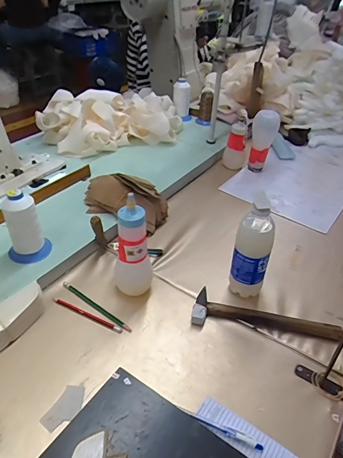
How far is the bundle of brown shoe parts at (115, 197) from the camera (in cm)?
83.5
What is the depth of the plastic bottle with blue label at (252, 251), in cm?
64.4
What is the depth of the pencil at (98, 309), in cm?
65.2
